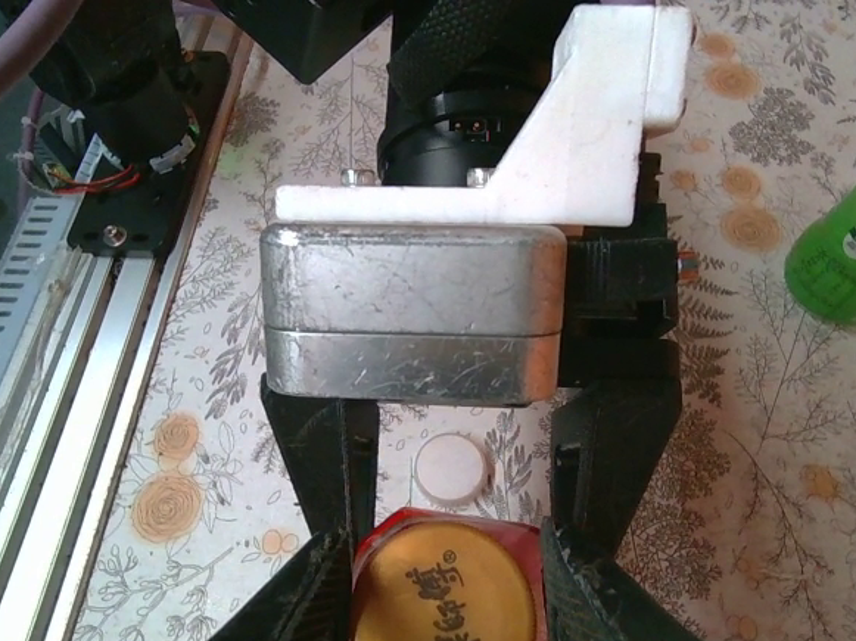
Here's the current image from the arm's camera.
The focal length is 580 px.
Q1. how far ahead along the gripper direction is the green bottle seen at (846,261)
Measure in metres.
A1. About 0.237 m

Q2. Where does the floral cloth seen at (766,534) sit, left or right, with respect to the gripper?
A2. Right

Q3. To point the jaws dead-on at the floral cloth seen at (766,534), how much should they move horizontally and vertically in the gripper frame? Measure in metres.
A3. Right: 0.174 m / down: 0.147 m

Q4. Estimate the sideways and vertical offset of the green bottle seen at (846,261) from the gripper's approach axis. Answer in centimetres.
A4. Right: 22.7 cm / down: 2.3 cm

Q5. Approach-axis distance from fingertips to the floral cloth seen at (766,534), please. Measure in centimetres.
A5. About 15.7 cm

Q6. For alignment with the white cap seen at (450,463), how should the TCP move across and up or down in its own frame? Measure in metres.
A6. Right: 0.006 m / down: 0.124 m

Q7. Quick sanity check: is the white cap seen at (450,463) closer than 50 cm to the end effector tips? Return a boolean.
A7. True

